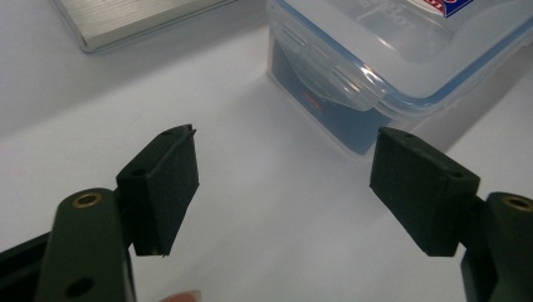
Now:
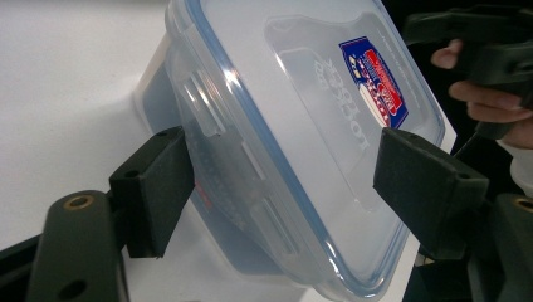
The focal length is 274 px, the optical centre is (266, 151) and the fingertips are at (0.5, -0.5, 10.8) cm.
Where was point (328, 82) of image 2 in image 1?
[370, 1]
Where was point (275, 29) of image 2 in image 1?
out of view
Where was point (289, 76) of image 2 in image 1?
[331, 3]
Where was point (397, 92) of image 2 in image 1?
out of view
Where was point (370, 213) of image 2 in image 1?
[424, 64]
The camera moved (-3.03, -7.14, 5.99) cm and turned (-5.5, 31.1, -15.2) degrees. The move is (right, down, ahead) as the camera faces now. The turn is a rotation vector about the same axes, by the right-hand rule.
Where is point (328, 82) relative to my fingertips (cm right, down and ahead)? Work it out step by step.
Same point in image 1: (370, 1)
Lens distortion: small
With the camera's turn undone = (370, 1) rotated by (5.5, -31.1, 15.2) degrees = (257, -7)
Parallax in y = -7 - 82 = -89 px
Pixels from centre = -7 - 151 = -158 px
Depth = (focal length * move down - pixels from centre * move ahead) / parallax = (274 * (-7.14) - (-158) * 5.99) / (-89) = (-1956.36 - (-946.42)) / (-89) = -1009.94 / (-89) = 11.3 cm
Right of the camera = (x - centre x) * depth / focal length = (328 - 266) * 11.3 / 274 = 2.6 cm
Down from the camera = (y - centre y) * depth / focal length = (82 - 151) * 11.3 / 274 = -2.8 cm
Offset = (right, down, depth) - fingertips = (2.6, -2.8, 11.3) - (0.5, -0.5, 10.8) = (2.1, -2.3, 0.5) cm
Is that point where the fingertips would close? no
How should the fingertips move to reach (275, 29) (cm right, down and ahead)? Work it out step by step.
Same point in image 1: out of view, so can't triangulate
Estimated depth: about 10.1 cm
Right of the camera = (x - centre x) * depth / focal length = (275 - 266) * 10.1 / 274 = 0.3 cm
Down from the camera = (y - centre y) * depth / focal length = (29 - 151) * 10.1 / 274 = -4.5 cm
Offset = (right, down, depth) - fingertips = (0.3, -4.5, 10.1) - (0.5, -0.5, 10.8) = (-0.2, -4.0, -0.7) cm
Is that point where the fingertips would close? no
